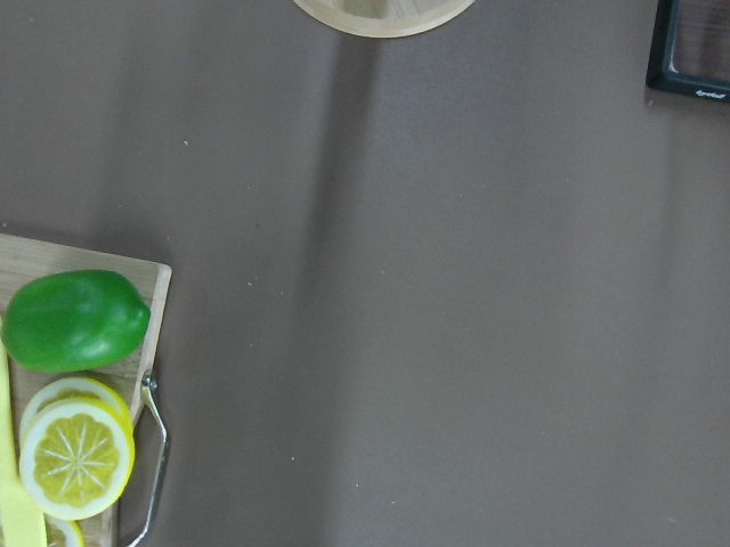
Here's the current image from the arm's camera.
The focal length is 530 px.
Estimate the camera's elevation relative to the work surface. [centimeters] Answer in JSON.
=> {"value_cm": 30.7}
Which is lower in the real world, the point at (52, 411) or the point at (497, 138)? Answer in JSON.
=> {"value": "point at (497, 138)"}
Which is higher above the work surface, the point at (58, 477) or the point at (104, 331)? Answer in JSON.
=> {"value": "point at (104, 331)"}
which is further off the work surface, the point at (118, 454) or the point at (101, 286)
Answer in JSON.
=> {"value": "point at (101, 286)"}
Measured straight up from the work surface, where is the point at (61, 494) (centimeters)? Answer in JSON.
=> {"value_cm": 3.4}
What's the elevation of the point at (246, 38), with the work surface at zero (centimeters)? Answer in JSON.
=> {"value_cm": 0.0}
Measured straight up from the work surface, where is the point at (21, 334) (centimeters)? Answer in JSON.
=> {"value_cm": 5.9}
